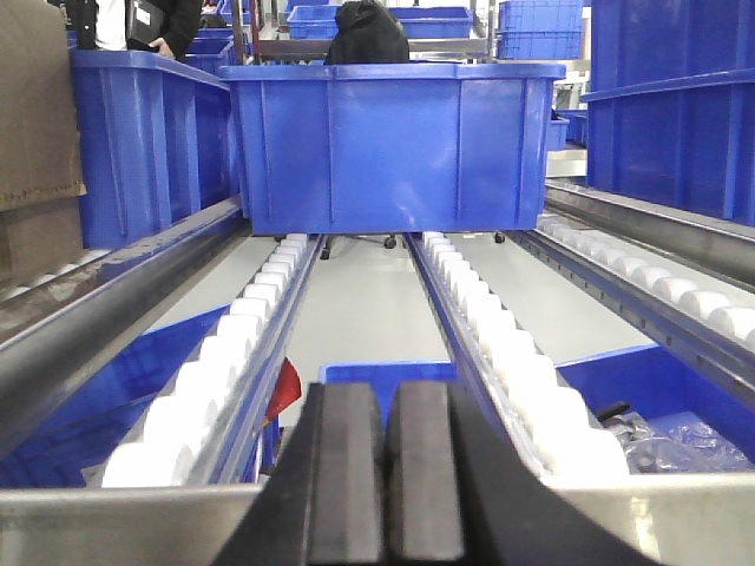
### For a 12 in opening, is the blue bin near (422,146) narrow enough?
Yes

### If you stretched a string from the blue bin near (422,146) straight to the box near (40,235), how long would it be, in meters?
0.354 m

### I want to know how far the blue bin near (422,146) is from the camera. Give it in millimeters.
601 mm

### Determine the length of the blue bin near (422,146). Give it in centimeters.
31.2 cm

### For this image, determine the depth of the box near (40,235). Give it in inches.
17.3 in

